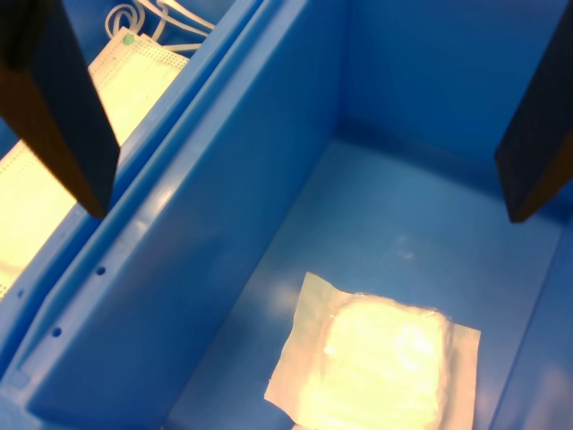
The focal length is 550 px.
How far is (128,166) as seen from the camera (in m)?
0.173

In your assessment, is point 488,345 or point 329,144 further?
point 329,144

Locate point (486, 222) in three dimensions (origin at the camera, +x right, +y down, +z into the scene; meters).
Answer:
(0.101, 0.005, 0.284)

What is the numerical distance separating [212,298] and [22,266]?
101 mm

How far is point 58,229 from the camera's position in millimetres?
168

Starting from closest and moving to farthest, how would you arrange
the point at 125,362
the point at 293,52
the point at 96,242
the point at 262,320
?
the point at 96,242 → the point at 125,362 → the point at 293,52 → the point at 262,320

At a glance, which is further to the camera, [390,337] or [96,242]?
[390,337]

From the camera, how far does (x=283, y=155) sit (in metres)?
0.252

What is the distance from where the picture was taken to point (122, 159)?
17.5cm

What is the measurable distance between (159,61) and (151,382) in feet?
0.631

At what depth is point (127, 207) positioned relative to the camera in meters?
0.167

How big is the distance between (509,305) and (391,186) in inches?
3.28

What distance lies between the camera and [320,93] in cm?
26.3

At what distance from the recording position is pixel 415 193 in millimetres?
294

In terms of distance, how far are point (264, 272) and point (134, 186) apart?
12.5 centimetres

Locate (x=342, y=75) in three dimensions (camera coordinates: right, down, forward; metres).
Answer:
(0.027, -0.070, 0.280)

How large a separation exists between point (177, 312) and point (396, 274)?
0.377 ft

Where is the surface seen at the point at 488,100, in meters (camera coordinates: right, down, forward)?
(0.089, -0.051, 0.249)

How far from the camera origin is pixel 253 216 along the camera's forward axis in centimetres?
24.9

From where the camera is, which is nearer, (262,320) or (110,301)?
(110,301)

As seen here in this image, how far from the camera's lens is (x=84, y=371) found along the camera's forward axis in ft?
0.549

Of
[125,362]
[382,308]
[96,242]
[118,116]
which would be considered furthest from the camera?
[118,116]
